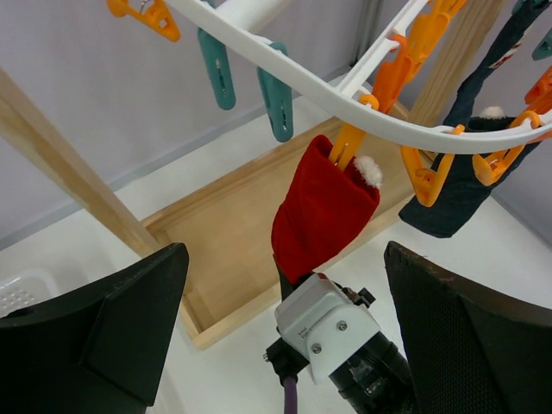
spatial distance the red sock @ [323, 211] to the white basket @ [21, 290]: 49 cm
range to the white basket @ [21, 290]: 49 cm
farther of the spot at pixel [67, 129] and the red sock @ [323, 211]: The spot at pixel [67, 129]
